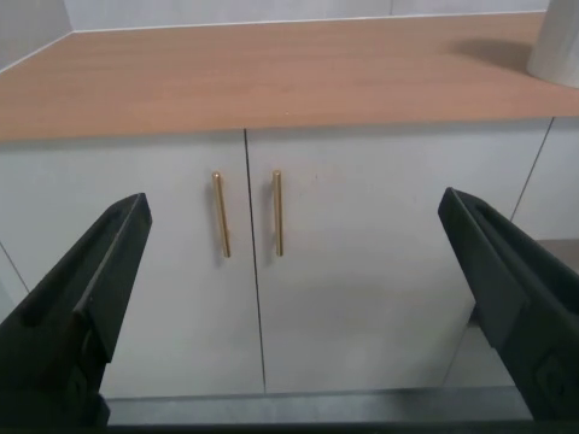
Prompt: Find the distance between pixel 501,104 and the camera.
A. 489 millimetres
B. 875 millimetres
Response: A

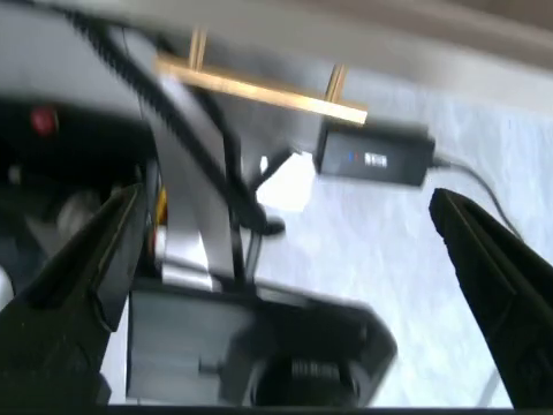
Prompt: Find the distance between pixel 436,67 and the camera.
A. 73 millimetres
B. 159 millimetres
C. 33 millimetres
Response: B

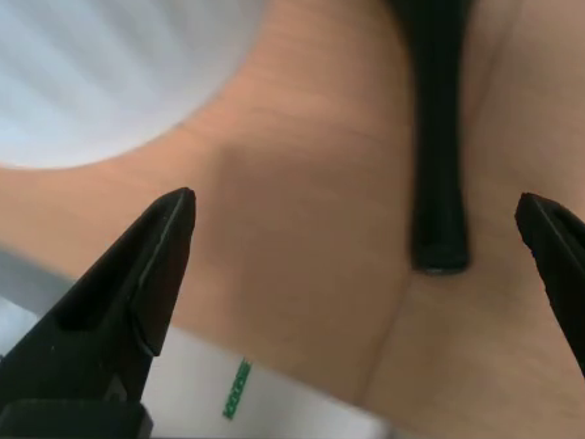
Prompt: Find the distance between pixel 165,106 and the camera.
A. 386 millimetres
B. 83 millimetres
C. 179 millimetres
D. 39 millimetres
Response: C

